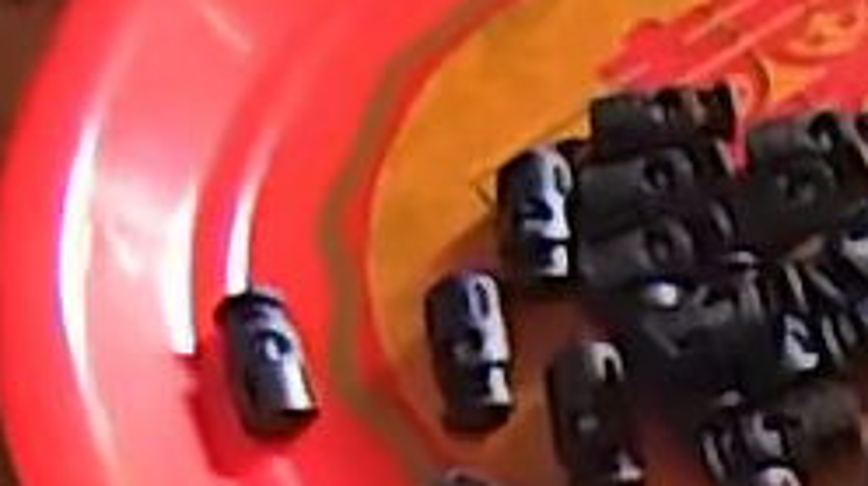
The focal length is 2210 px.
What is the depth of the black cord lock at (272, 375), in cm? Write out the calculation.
Endpoints: (243, 289), (286, 442)
Real size ≈ 2.8 cm
Apparent size = √((286 - 243)² + (442 - 289)²) = 159 px
Distance = focal length · real size / apparent size = 2210 · 2.8 / 159 = 38.9 cm
